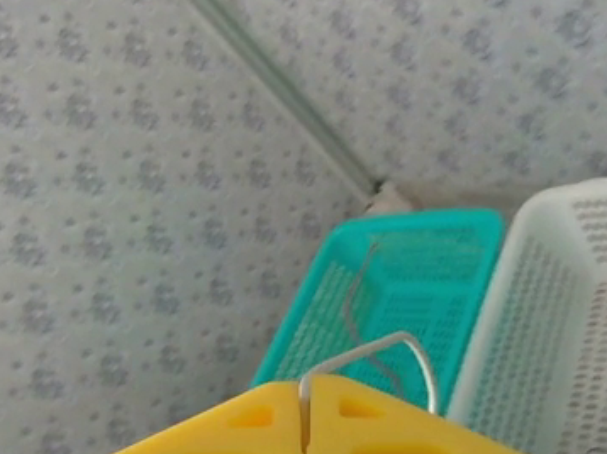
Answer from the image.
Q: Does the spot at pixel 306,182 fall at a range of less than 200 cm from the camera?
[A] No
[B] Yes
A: B
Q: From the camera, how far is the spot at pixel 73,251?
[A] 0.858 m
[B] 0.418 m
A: A
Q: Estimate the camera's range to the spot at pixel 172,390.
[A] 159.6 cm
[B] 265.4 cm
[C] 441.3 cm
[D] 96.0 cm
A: D
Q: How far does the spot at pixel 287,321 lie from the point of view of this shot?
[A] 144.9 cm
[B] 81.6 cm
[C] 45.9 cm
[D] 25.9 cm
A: B
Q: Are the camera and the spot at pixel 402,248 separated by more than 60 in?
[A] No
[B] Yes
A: A
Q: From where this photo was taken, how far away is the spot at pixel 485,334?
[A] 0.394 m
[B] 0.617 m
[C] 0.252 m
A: B
